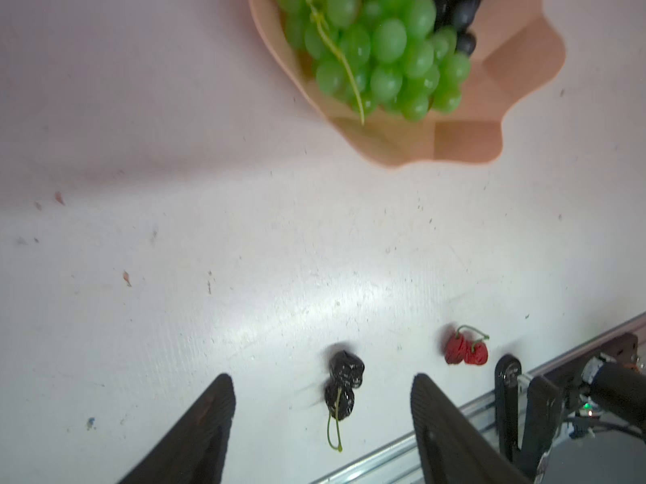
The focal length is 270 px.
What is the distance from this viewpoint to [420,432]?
0.290ft

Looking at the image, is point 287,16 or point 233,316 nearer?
point 287,16

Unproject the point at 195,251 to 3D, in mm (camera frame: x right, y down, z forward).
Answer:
(-99, 6, 210)

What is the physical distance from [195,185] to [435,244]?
0.762ft

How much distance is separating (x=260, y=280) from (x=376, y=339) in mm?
134

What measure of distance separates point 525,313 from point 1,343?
500mm

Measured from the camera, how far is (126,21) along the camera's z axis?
174 millimetres

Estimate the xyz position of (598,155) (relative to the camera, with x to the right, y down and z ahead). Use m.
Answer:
(0.351, -0.103, 0.345)

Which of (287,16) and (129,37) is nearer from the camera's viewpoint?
(287,16)

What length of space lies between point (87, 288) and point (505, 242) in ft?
1.311

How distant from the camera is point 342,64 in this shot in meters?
0.143

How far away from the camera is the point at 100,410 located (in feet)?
0.675

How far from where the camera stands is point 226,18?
0.191 m

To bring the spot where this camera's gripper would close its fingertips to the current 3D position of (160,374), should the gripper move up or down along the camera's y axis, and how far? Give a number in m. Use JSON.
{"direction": "down", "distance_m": 0.049}

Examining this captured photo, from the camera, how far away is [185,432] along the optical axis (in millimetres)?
68

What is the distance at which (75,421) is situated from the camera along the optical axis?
7.93 inches

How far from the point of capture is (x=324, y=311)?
0.833 feet

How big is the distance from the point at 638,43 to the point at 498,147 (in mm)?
336

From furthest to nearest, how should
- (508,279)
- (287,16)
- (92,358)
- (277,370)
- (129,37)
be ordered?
1. (508,279)
2. (277,370)
3. (92,358)
4. (129,37)
5. (287,16)

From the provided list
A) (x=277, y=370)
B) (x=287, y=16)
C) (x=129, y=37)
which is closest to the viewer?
(x=287, y=16)

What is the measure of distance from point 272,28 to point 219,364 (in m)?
0.229

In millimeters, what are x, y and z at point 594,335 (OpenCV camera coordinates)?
(399, 128, 402)

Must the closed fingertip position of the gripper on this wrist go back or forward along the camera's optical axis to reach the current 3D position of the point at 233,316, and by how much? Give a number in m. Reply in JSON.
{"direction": "forward", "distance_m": 0.132}

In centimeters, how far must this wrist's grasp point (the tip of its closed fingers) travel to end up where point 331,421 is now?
21.8

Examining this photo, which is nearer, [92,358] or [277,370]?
[92,358]

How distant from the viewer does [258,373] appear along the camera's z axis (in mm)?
242

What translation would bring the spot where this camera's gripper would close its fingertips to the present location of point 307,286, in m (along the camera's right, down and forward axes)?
(-0.013, -0.013, 0.150)
